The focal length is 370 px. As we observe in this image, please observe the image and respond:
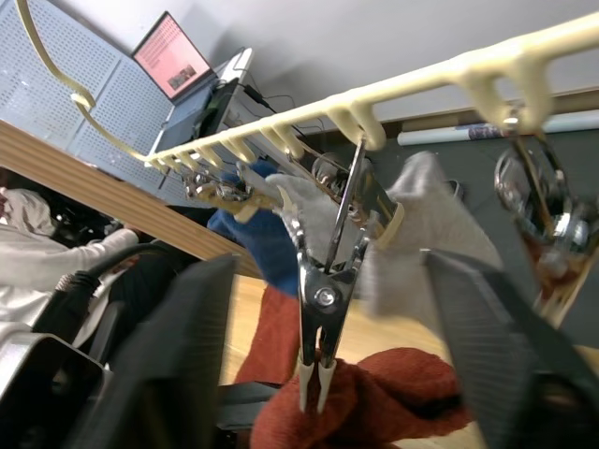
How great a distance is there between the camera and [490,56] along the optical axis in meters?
0.084

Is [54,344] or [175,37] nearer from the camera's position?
[54,344]

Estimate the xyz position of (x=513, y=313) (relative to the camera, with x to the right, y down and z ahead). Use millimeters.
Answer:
(41, 18, 70)

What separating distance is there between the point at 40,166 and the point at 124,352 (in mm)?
499

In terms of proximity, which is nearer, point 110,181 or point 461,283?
point 461,283

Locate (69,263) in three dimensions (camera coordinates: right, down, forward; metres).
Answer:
(-0.696, 0.124, 1.098)

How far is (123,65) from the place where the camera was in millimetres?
1549

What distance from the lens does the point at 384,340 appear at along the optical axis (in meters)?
0.351

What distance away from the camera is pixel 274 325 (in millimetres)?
459

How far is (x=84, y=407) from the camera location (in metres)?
0.138

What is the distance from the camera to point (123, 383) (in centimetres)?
6.5

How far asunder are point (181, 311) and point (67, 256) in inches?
48.34

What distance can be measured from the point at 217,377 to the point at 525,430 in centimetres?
6.2

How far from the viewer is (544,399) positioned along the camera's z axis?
6.1 centimetres

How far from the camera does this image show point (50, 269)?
106.9cm

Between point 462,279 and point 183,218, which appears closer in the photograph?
point 462,279

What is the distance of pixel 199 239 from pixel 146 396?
21.22 inches
